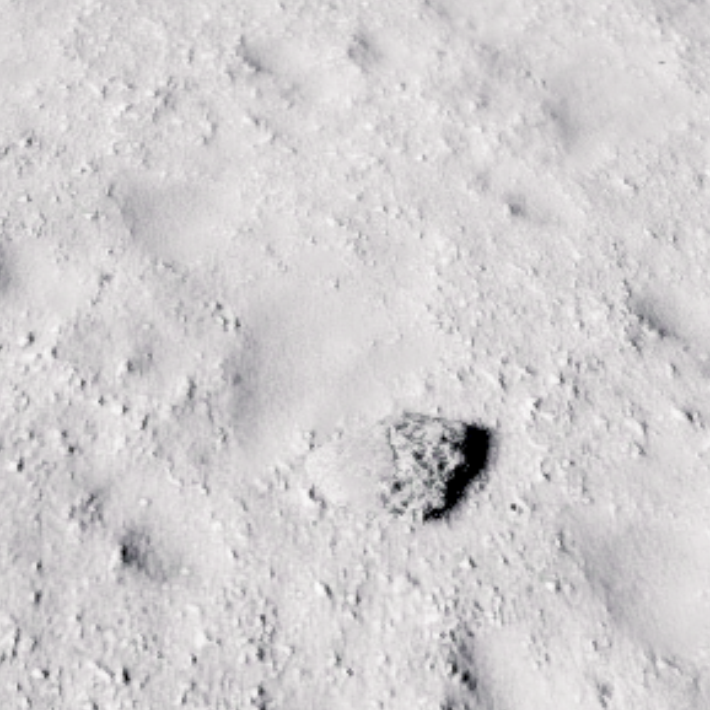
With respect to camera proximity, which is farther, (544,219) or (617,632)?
(544,219)

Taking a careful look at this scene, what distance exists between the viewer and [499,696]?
178 inches

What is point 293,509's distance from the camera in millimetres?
4921

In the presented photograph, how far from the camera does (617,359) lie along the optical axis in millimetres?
5971

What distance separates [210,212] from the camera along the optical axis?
615cm

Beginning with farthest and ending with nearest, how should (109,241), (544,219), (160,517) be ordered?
(544,219) > (109,241) > (160,517)

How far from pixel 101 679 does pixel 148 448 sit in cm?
140

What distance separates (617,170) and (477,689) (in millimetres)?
4715

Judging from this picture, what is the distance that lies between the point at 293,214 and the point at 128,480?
2.56 metres

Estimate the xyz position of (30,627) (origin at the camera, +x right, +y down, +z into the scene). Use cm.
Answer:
(-178, 149, 423)

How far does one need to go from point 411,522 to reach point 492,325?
176 centimetres

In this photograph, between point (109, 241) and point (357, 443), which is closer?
point (357, 443)

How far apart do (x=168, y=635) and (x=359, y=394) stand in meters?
2.00

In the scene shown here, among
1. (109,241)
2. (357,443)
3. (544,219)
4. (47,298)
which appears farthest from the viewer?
(544,219)

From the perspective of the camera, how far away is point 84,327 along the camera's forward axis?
5.38 metres

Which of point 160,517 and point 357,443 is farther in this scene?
point 357,443

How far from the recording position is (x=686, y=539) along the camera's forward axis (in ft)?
17.2

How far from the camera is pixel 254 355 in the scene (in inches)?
216

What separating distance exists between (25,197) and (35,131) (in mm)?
751

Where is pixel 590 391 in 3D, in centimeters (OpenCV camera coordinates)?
(168, 26, 577)

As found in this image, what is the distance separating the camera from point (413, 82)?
744cm

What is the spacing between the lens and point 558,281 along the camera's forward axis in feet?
20.7

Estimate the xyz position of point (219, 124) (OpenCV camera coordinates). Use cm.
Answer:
(-119, -201, 672)
